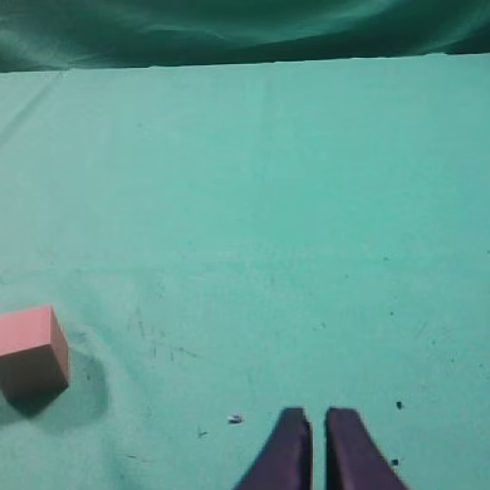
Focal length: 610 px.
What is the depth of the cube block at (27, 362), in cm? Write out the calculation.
True span ≈ 4.3 cm
Edge pixels: (18, 312), (34, 393)
Span in pixels = √((34 - 18)² + (393 - 312)²) = 83 px
Distance = focal length · true span / span in pixels = 610 · 4.3 / 83 = 31.6 cm
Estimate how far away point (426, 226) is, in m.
0.434
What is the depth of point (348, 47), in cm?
72.8
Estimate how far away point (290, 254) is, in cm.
41.3
